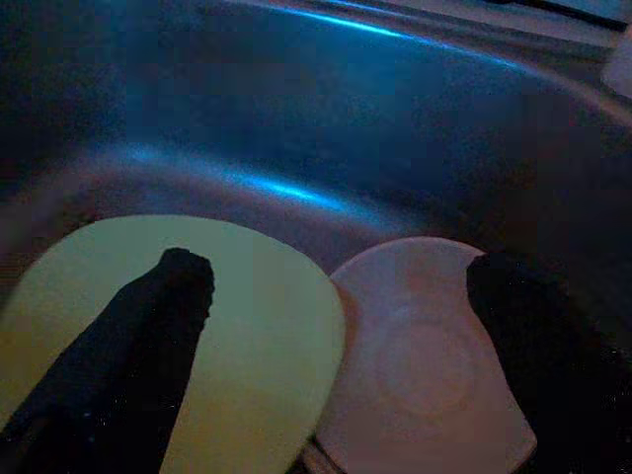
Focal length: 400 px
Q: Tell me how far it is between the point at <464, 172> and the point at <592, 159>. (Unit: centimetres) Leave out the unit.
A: 9
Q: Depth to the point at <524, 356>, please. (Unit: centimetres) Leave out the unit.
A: 8
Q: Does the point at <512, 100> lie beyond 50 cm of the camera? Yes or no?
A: No.
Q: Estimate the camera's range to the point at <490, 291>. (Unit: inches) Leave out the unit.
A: 4
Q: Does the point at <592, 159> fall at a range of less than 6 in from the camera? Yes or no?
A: No.
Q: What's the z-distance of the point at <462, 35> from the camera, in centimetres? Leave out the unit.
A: 28
